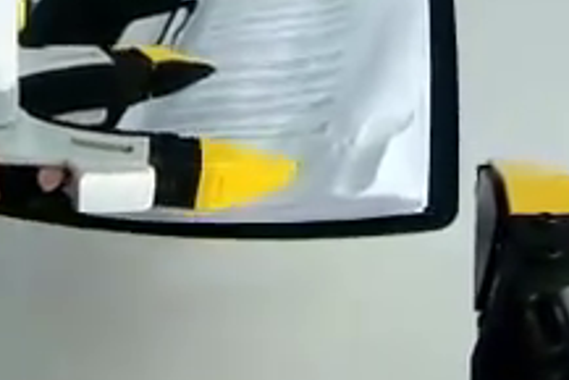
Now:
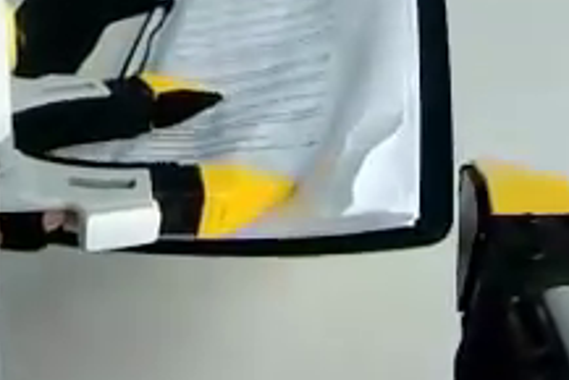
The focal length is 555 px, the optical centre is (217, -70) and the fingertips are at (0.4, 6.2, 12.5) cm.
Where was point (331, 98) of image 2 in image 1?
[344, 92]
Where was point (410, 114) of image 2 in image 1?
[420, 109]
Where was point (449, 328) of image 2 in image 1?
[465, 324]
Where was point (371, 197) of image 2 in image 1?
[380, 184]
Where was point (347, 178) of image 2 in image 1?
[358, 166]
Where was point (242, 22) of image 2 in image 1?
[260, 19]
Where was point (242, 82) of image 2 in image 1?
[258, 75]
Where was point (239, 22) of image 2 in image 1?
[257, 19]
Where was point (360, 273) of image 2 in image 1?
[369, 256]
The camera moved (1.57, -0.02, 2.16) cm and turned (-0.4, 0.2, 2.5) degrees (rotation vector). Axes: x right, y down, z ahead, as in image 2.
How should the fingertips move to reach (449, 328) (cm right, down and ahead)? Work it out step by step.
Same point in image 1: (465, 324)
Lens distortion: too large to triangulate
Estimated depth ~ 14.9 cm
Right of the camera ~ 8.4 cm
Down from the camera ~ 14.4 cm
From the fingertips = (right, down, depth) - fingertips = (8.4, 14.4, 14.9) - (0.4, 6.2, 12.5) = (8.0, 8.2, 2.4) cm
Is that point where the fingertips would close? no
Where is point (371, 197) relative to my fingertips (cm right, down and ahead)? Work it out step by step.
Same point in image 1: (380, 184)
Lens distortion: large, but it has little effect on this depth
Without the rotation = (380, 184) rotated by (0.4, -0.2, -2.5) degrees = (388, 172)
Disparity in y = 172 - 197 = -25 px
Pixels from centre = 172 - (-70) = 242 px
Depth = (focal length * move down - pixels from centre * move ahead) / disparity = (555 * (-0.02) - 242 * 2.16) / (-25) = (-11.1 - 522.72) / (-25) = -533.82 / (-25) = 21.4 cm
Right of the camera ~ 6.7 cm
Down from the camera ~ 11.6 cm
From the fingertips = (right, down, depth) - fingertips = (6.7, 11.6, 21.4) - (0.4, 6.2, 12.5) = (6.3, 5.4, 8.9) cm
Is that point where the fingertips would close? no
